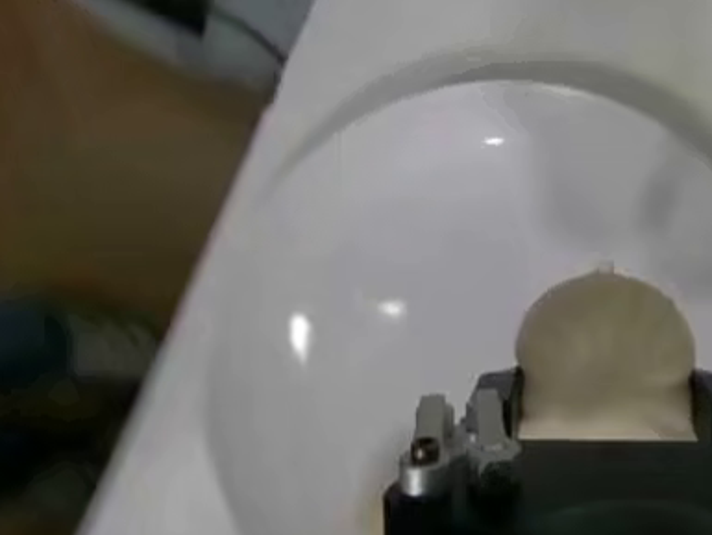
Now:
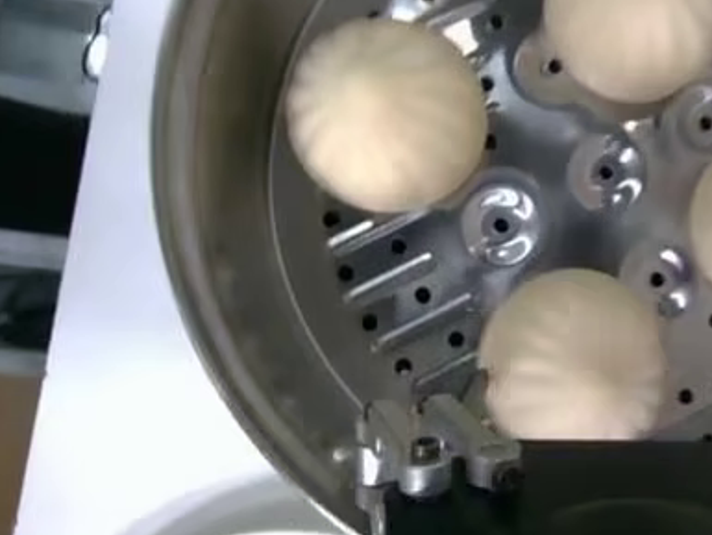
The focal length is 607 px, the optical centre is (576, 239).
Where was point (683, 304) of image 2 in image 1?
out of view
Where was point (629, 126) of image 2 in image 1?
out of view
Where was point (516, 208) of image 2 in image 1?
out of view
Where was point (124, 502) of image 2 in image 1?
[411, 38]
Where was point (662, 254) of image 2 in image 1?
out of view
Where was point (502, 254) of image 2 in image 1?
out of view
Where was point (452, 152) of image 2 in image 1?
out of view
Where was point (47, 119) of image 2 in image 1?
out of view
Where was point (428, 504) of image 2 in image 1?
on the gripper
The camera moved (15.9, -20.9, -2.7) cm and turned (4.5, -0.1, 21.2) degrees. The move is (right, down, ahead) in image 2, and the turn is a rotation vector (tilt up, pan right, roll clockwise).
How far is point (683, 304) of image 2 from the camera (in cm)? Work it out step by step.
In image 1: out of view, so can't triangulate
Depth ≈ 26.7 cm
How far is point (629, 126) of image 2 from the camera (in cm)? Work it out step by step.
In image 1: out of view, so can't triangulate
Depth ≈ 26.6 cm
